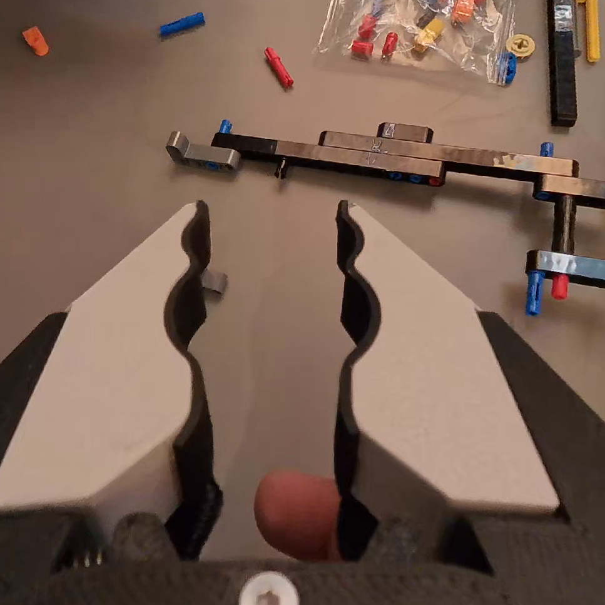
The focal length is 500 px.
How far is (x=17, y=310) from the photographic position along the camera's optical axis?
212mm

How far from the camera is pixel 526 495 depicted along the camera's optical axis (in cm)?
6.8

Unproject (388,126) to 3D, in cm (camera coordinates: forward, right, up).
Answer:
(21.3, 3.6, 7.8)

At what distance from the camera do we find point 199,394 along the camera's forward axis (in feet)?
0.256

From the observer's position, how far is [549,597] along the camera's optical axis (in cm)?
5.9

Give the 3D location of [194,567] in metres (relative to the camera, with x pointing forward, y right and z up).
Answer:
(0.055, -0.012, -0.027)

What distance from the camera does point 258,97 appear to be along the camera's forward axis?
23.5 centimetres

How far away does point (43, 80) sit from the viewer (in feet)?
0.801

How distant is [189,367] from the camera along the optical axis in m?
0.081

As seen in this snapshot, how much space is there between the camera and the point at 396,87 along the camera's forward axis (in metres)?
0.232

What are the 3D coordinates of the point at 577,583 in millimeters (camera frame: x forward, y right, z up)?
(60, 30, -30)

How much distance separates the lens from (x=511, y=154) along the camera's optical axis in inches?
7.90
